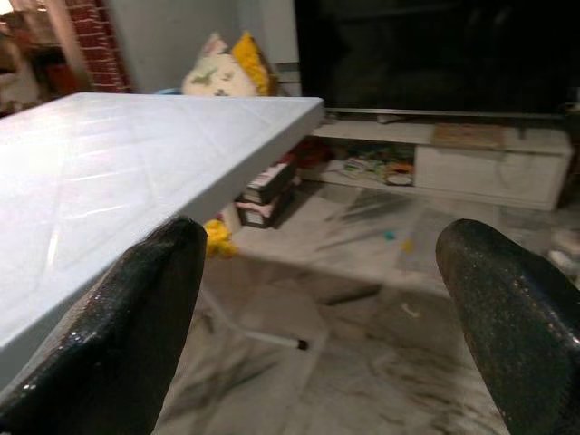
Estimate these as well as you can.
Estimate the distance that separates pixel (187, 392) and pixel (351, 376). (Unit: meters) approx. 0.445 m
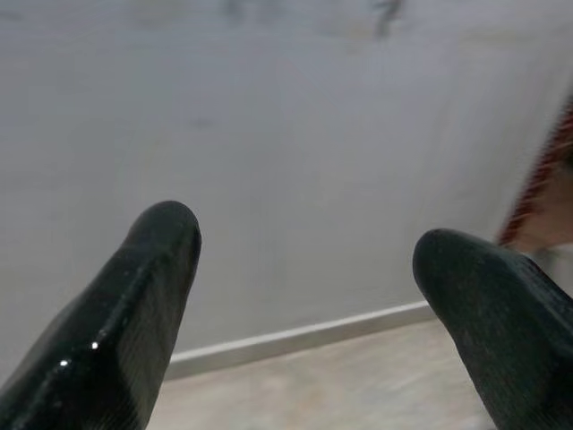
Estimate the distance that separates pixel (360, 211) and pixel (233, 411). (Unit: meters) approx. 0.554 m
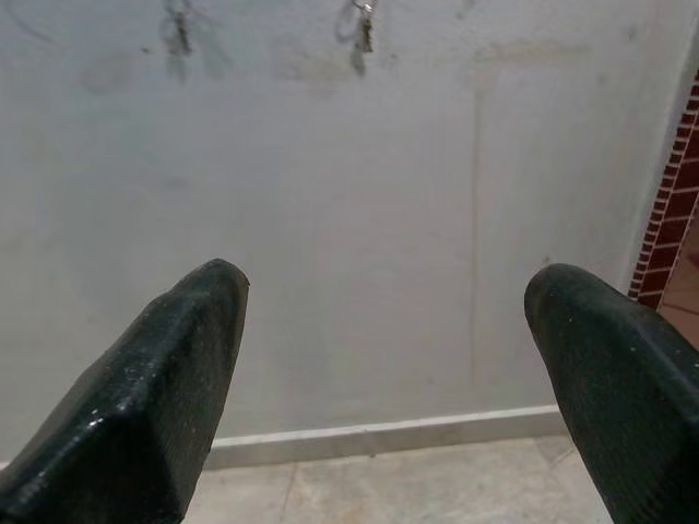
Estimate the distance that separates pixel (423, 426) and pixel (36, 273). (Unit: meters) approx. 0.814 m
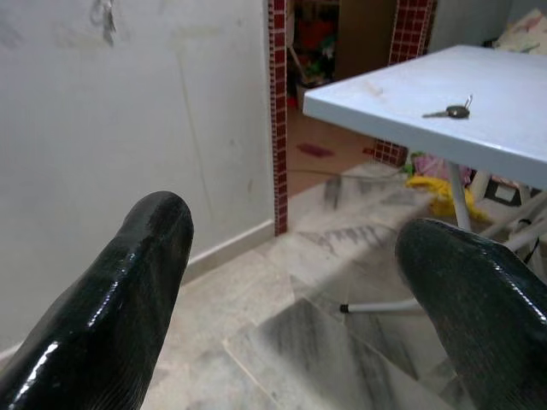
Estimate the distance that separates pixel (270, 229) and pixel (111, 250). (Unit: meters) approx. 1.361 m
